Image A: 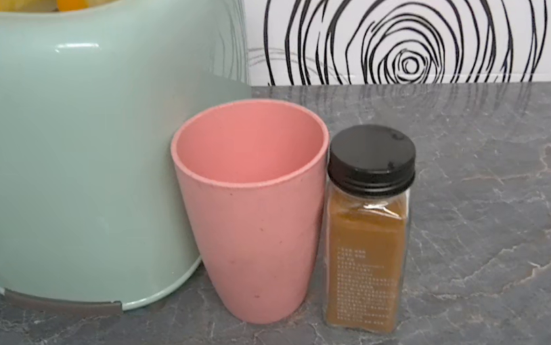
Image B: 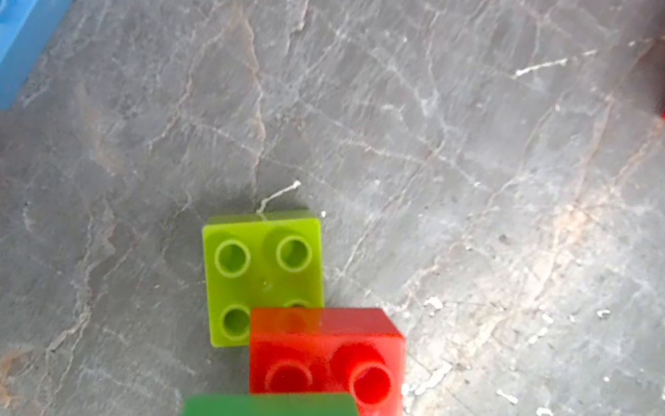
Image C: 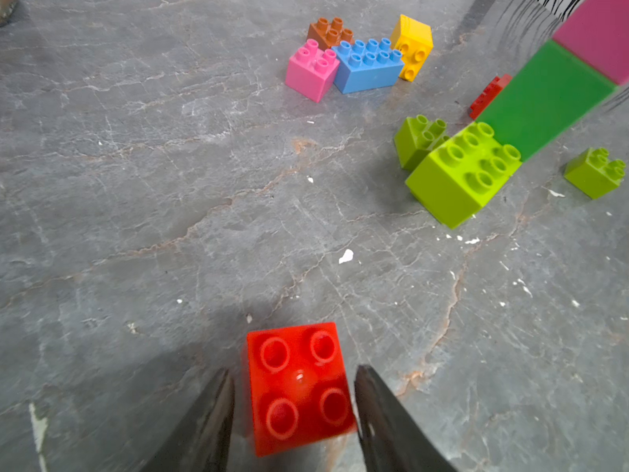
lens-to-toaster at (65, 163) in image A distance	0.220 m.
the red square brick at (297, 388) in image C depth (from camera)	0.082 m.
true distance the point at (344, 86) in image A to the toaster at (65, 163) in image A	0.346 m.
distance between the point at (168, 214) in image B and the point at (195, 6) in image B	0.056 m.
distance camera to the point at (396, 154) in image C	0.214 m.
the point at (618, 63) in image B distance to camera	0.172 m.
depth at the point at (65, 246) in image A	0.250 m.
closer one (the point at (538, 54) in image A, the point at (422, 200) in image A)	The point at (422, 200) in image A.
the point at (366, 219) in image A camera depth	0.216 m.
